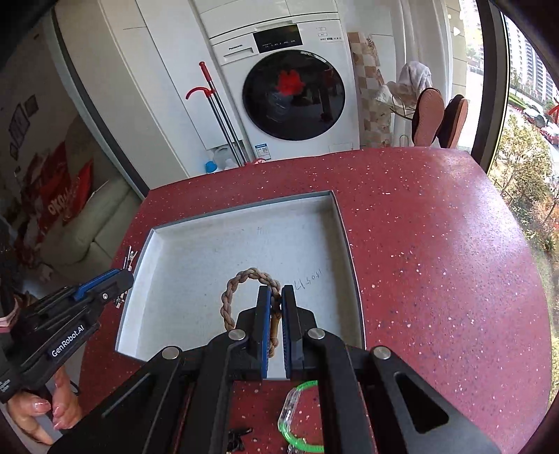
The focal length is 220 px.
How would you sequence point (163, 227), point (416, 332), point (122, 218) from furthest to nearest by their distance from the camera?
point (122, 218) > point (163, 227) > point (416, 332)

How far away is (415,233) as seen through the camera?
0.755 feet

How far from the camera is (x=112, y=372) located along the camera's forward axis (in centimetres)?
21.1

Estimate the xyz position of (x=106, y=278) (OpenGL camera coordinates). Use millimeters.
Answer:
(-151, -36, -149)

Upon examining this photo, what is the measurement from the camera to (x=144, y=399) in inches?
1.70

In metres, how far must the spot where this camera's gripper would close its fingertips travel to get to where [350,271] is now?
0.097

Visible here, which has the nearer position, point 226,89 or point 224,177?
point 224,177

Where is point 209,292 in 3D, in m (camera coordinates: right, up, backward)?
(-0.080, -0.066, -0.254)

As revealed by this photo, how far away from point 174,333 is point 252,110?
3.385ft

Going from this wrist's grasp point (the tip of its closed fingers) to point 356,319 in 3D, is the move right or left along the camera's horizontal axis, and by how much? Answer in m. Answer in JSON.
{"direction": "right", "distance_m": 0.074}

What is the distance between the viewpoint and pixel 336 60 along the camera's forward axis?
2.263 ft

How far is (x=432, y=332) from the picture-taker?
0.158m

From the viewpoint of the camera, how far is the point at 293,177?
0.355 m

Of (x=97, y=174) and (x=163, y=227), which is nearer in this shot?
(x=163, y=227)

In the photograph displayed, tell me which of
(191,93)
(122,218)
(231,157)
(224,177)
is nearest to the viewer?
(224,177)

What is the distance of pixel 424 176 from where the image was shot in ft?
0.916

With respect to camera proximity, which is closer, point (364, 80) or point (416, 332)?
point (416, 332)

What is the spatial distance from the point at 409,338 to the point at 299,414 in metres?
0.129

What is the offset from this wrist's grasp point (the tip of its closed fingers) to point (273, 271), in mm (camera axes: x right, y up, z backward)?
(-1, -2, -120)

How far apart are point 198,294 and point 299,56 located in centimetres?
99.3

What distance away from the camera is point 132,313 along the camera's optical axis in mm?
242

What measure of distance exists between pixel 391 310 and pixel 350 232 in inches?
4.35

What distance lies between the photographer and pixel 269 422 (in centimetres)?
15.0

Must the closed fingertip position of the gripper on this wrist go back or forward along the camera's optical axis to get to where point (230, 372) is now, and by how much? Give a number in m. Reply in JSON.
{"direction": "back", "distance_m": 0.072}

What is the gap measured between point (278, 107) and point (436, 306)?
1033 millimetres

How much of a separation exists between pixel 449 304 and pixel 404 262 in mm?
77

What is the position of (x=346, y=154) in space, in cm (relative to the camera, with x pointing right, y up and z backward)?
(13.4, 15.4, -35.7)
